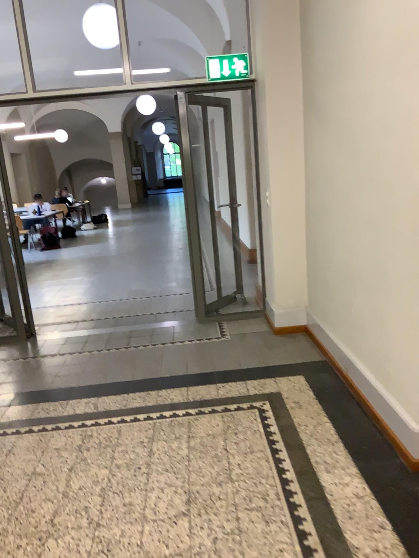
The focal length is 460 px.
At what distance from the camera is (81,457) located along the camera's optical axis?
2.47 meters

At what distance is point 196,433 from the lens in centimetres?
261

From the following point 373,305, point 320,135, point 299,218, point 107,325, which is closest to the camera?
point 373,305

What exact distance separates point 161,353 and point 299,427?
60.0 inches

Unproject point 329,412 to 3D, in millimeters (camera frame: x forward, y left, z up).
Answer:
(2693, -702, -808)

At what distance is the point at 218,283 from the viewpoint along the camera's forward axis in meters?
4.84

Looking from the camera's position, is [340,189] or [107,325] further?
[107,325]

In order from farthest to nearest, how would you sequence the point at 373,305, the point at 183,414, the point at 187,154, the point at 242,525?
1. the point at 187,154
2. the point at 183,414
3. the point at 373,305
4. the point at 242,525

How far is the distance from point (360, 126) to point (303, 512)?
192 centimetres

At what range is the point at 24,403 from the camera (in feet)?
10.2

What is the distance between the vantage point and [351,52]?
99.3 inches

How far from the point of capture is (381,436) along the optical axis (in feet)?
7.93

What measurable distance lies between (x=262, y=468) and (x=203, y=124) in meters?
2.93

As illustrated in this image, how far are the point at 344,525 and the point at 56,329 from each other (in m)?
3.37

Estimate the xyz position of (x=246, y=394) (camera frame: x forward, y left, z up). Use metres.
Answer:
(3.01, -0.25, -0.79)

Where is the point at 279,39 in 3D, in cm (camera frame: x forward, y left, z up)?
(359, -55, 181)

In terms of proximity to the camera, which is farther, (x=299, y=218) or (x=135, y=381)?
(x=299, y=218)

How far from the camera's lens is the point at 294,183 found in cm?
378

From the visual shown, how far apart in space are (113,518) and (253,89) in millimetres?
3465

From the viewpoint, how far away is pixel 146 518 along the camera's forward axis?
2.00 meters

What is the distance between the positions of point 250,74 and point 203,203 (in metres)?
1.19

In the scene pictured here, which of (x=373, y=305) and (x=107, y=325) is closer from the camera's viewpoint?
(x=373, y=305)

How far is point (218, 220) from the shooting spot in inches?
172
